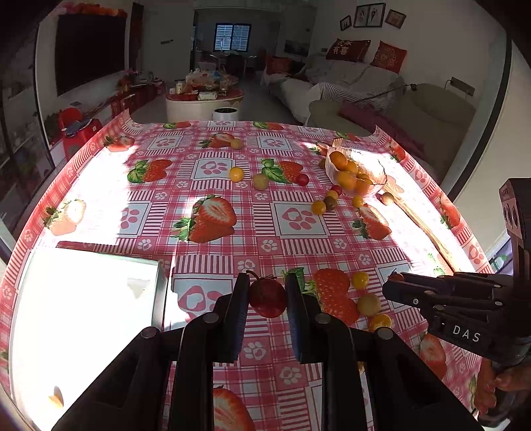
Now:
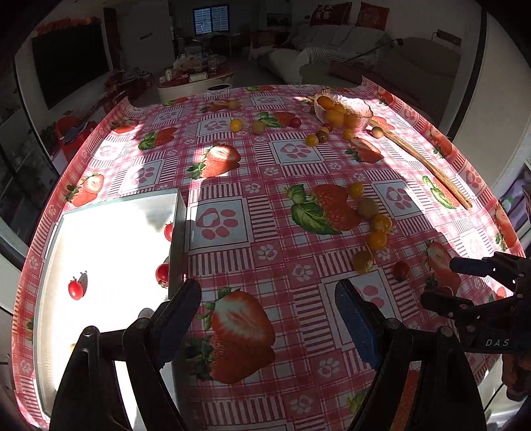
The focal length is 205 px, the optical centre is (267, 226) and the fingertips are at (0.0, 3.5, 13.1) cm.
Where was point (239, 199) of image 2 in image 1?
[229, 279]
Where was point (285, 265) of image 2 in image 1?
[273, 366]
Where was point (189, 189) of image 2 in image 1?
[174, 253]
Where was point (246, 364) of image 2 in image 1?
out of view
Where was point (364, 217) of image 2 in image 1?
[364, 314]
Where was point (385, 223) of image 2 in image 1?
[384, 322]
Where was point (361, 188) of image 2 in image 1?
[366, 279]
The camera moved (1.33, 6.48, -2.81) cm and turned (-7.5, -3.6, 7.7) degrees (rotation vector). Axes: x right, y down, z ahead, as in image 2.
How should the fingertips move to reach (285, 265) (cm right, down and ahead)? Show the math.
Same point in image 1: (273, 366)
Lens distortion: too large to triangulate
Depth ≈ 19.5 cm
Right of the camera = (x - centre x) × depth / focal length = (285 - 267) × 19.5 / 205 = 1.7 cm
Down from the camera = (y - centre y) × depth / focal length = (265 - 226) × 19.5 / 205 = 3.7 cm
Offset = (right, down, depth) - fingertips = (1.7, 3.7, 19.5) - (0.0, 3.5, 13.1) = (1.7, 0.2, 6.4) cm
Would the fingertips close on that exact spot? no
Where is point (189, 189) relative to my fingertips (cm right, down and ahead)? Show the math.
Same point in image 1: (174, 253)
Lens distortion: too large to triangulate
Depth ≈ 25.7 cm
Right of the camera ≈ -10.4 cm
Down from the camera ≈ -5.0 cm
Offset = (right, down, depth) - fingertips = (-10.4, -5.0, 25.7) - (0.0, 3.5, 13.1) = (-10.4, -8.5, 12.6) cm
Would the fingertips close on that exact spot? no
